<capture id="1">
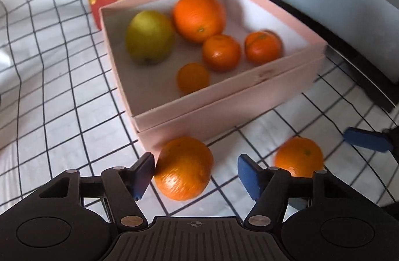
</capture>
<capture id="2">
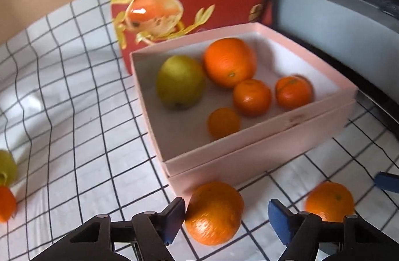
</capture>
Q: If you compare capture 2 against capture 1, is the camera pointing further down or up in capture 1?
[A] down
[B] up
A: [A] down
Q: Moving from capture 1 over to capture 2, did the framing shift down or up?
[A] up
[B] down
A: [A] up
